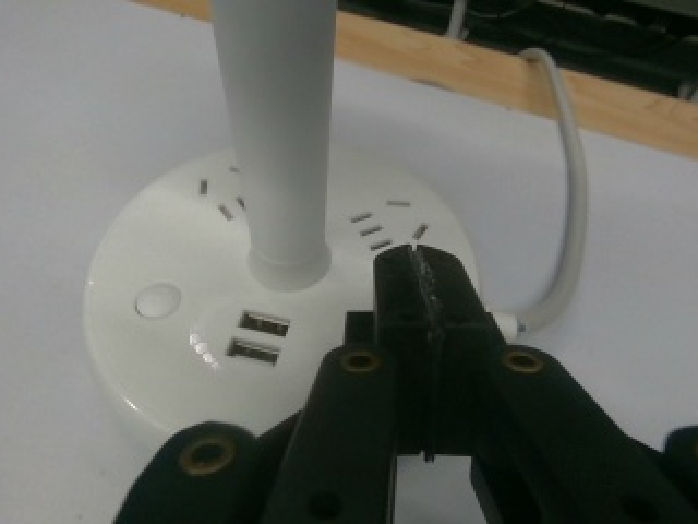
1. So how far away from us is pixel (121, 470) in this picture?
13.3 centimetres
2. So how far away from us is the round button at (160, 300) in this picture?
13.3 centimetres
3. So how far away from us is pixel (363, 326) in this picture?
9.1 centimetres
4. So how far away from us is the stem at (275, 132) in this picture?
9.9 centimetres
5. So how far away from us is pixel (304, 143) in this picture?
10.3 centimetres
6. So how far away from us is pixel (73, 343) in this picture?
15.5 centimetres
